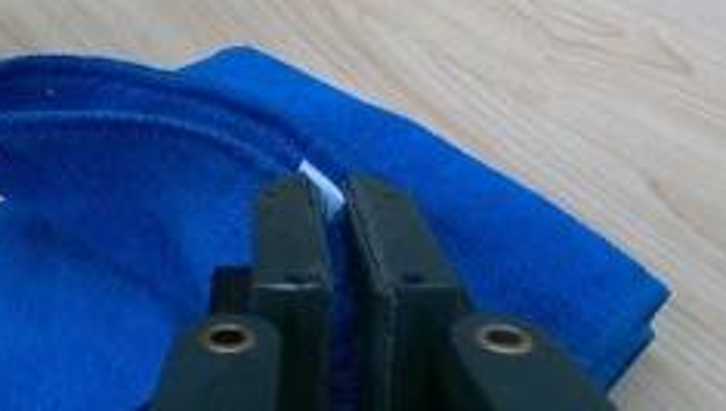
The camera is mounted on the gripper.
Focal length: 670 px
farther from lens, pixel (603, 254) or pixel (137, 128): Pixel (603, 254).
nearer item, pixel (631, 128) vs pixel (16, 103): Pixel (16, 103).
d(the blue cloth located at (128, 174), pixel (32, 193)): 2.9 centimeters.
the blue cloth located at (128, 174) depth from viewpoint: 12.7 centimeters.
